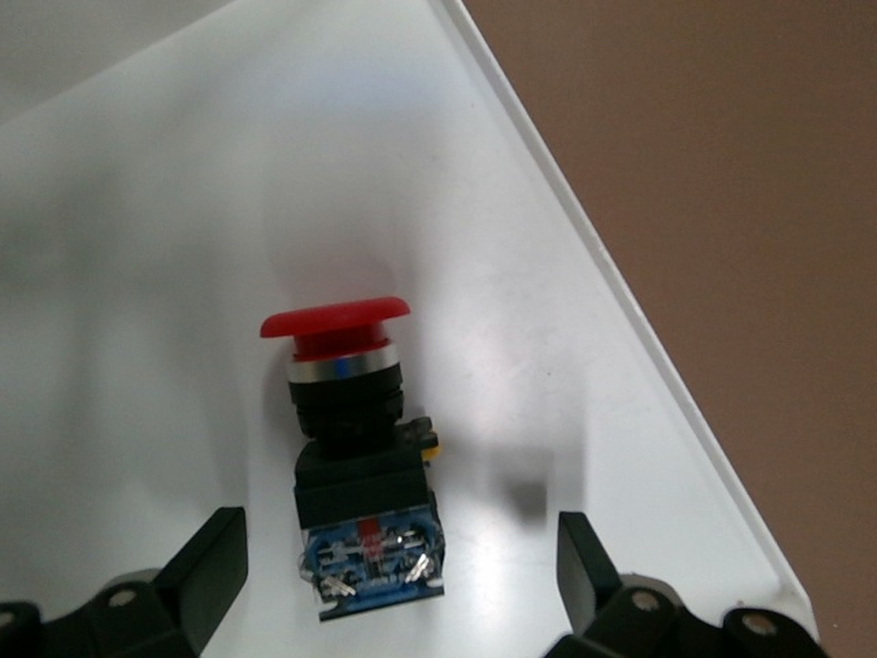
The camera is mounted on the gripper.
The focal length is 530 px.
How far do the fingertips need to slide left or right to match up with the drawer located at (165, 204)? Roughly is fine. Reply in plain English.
3 inches to the left to line up with the drawer located at (165, 204).
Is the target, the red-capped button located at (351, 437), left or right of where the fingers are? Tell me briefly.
Left!
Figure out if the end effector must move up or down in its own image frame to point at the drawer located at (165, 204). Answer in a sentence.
The gripper should go up.
